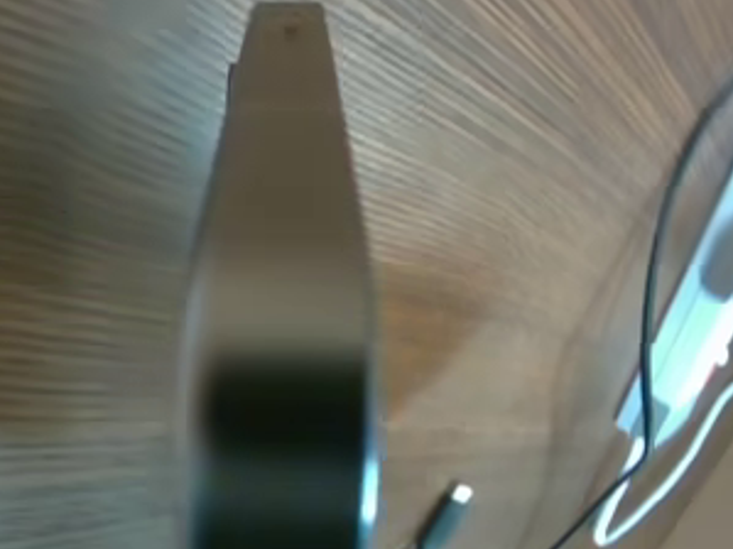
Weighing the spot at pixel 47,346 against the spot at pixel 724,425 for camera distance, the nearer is the spot at pixel 47,346.
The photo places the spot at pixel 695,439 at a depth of 0.678 metres.
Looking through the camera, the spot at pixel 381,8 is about 0.163 metres away.
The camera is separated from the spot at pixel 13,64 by 0.110 metres.
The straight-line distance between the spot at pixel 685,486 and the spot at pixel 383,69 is 0.728 metres.
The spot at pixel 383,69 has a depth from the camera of 0.173 metres.
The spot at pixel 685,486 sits 0.789 metres from the camera.
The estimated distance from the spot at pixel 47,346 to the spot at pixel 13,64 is 0.051 metres.
